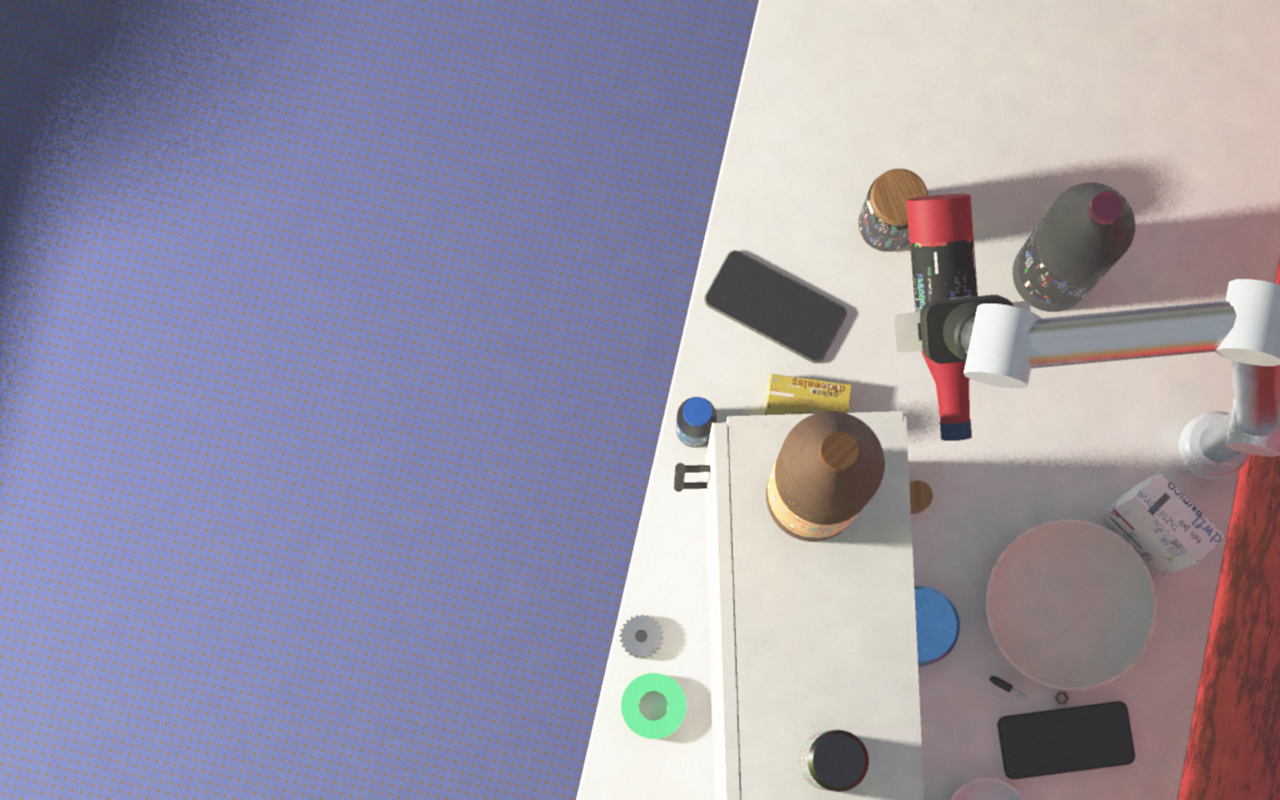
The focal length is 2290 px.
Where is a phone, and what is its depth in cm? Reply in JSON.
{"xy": [1066, 740], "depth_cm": 244.9}
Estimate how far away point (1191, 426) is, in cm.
247.6
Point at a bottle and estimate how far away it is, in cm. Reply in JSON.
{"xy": [943, 280], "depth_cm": 213.6}
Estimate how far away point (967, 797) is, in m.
2.441
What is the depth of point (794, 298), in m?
2.526
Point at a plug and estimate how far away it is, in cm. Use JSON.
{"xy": [1005, 685], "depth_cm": 245.7}
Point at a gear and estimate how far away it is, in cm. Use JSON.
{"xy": [641, 626], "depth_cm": 246.3}
